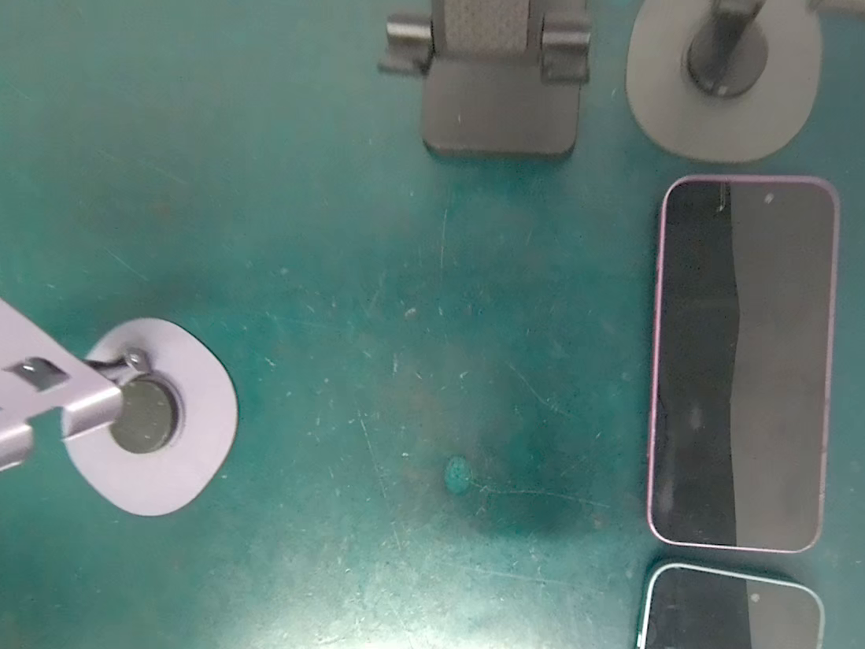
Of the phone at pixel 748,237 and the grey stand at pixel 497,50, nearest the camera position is the grey stand.
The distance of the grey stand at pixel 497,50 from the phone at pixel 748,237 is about 14 centimeters.
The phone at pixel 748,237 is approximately 7 centimeters in width.
